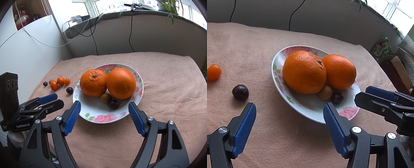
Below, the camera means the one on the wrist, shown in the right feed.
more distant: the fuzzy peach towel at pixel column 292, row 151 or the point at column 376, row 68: point at column 376, row 68
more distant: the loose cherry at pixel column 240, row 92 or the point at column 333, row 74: point at column 333, row 74
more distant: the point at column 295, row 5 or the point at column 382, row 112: point at column 295, row 5
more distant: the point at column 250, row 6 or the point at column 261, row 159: point at column 250, row 6
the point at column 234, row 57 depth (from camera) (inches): 8.2
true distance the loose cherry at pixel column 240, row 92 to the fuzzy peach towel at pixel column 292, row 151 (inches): 4.2
